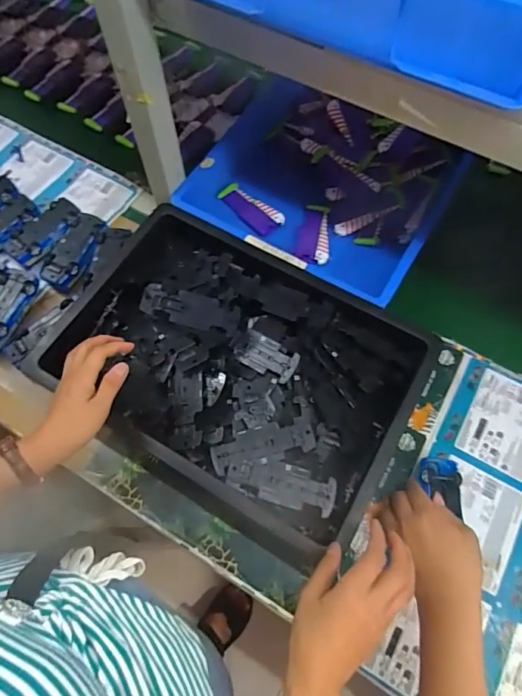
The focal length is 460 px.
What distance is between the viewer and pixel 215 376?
0.576 m

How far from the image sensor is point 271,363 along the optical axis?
0.611 m

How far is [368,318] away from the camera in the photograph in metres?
0.618

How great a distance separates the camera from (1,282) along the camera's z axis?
686 millimetres

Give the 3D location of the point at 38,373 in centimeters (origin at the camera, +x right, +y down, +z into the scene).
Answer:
(-28.1, 3.3, 58.1)

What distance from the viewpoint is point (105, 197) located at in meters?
0.805

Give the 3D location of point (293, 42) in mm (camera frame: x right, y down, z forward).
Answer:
(31, -290, 435)

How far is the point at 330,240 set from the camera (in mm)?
758

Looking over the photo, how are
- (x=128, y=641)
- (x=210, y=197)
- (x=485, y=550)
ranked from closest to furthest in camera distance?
(x=128, y=641) < (x=485, y=550) < (x=210, y=197)

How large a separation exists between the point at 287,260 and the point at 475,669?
511 mm

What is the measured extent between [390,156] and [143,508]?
0.684 meters

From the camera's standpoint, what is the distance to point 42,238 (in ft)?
2.346

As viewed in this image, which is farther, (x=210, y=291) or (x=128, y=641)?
(x=210, y=291)

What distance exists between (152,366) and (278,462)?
198mm

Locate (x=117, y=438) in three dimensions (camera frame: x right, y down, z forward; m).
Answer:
(-0.196, 0.125, 0.627)

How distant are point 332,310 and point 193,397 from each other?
0.223m

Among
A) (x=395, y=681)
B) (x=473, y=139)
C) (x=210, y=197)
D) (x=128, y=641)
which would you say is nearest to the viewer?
(x=128, y=641)

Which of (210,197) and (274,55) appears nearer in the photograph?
(274,55)

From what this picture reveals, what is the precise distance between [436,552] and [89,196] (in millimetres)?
761

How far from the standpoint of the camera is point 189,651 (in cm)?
39.2

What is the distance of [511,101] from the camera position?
0.370 m

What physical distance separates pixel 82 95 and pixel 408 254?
0.697 meters

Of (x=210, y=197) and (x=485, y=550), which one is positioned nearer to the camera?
(x=485, y=550)
